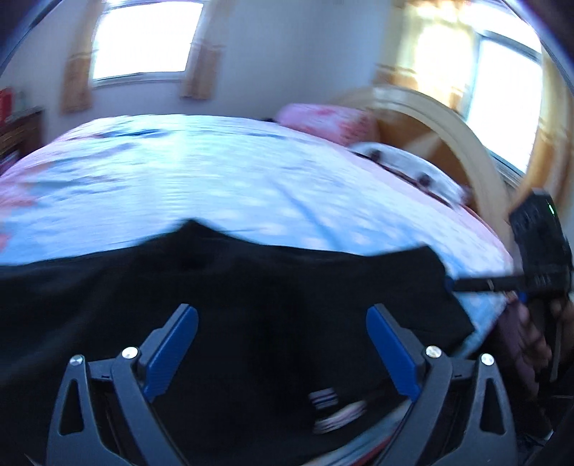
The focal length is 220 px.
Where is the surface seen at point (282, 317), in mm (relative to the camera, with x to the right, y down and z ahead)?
(2, 57, 170)

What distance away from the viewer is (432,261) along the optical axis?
0.828 feet

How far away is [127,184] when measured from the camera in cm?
29.4

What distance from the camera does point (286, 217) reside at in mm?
313

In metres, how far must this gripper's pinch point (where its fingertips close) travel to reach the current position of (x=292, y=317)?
0.048

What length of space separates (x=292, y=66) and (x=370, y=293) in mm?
2600

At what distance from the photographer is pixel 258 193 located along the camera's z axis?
0.359 metres

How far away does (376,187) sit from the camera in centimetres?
60.0

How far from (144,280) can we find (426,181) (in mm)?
985

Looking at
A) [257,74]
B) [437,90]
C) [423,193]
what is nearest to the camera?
[423,193]

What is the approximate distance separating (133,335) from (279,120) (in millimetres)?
1489

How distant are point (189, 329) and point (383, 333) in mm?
92

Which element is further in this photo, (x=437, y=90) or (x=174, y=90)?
(x=174, y=90)

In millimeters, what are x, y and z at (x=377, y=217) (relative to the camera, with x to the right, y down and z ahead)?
(185, -54, 389)

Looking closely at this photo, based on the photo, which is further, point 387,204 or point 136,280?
point 387,204

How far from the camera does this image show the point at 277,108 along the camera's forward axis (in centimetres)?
209.6

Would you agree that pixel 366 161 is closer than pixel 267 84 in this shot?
Yes

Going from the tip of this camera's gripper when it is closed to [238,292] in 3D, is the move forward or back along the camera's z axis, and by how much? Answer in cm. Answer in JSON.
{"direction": "forward", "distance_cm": 4.7}

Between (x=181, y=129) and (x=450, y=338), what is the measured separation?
3.003ft

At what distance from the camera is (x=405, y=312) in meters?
0.195

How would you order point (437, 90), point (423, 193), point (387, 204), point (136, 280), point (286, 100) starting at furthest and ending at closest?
point (286, 100), point (437, 90), point (423, 193), point (387, 204), point (136, 280)

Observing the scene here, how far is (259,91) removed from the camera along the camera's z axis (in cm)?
189.7

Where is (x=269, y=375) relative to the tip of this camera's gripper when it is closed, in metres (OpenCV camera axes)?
(-0.007, 0.055, 0.002)

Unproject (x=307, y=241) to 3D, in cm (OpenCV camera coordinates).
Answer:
(3.4, -0.5, 27.5)

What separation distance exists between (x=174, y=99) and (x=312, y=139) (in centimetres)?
158.5

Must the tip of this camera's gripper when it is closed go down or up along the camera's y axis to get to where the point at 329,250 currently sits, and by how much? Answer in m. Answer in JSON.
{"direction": "up", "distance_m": 0.028}

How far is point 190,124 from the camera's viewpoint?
793 millimetres
